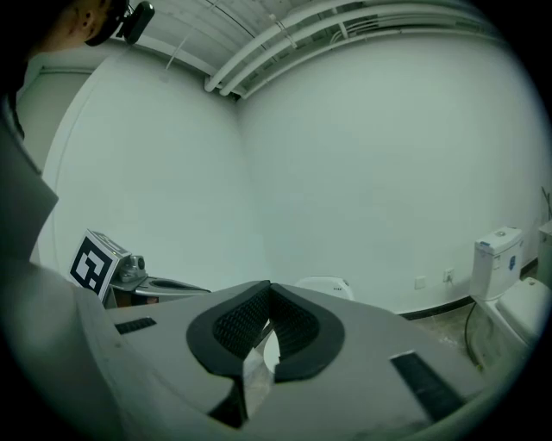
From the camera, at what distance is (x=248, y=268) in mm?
1014

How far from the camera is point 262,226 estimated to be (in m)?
1.220

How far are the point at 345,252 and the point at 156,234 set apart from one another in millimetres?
1172

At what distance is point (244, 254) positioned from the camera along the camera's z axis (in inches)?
39.97

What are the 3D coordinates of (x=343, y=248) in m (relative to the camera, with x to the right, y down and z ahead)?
(0.479, 0.190, 0.840)

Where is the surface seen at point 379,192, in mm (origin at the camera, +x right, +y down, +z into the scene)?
(654, -181, 676)

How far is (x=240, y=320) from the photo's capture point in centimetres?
6.6

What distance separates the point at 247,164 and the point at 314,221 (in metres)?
0.863

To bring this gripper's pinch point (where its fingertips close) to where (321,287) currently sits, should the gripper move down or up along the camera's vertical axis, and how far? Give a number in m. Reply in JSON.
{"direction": "down", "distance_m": 0.317}

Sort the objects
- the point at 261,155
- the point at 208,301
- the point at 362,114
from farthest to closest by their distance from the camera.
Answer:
1. the point at 261,155
2. the point at 362,114
3. the point at 208,301

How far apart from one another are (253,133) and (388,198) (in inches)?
51.06

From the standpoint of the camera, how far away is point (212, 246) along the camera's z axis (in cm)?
81.8

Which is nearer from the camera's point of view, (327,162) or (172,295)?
(172,295)

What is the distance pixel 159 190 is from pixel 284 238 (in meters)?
0.958

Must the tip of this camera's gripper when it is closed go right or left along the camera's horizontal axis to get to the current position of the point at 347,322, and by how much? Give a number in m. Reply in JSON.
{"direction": "right", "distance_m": 0.041}

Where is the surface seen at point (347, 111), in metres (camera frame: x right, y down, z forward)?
(0.514, -0.786, 0.696)

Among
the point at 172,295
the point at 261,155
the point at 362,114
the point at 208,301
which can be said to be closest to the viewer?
the point at 208,301

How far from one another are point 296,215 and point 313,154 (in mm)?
486

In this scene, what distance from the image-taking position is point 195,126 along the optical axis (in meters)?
0.814

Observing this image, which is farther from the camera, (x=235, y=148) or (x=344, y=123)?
(x=235, y=148)

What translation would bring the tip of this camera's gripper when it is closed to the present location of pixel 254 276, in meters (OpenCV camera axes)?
(-0.163, 0.408, 0.937)

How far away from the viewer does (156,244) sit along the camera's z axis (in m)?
0.549

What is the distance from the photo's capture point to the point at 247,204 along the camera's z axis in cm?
115.1

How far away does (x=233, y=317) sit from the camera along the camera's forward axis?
0.061 meters

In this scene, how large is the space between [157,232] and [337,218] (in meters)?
1.107

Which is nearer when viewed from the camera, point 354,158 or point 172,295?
point 172,295

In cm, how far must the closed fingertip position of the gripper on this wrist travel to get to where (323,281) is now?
68.5
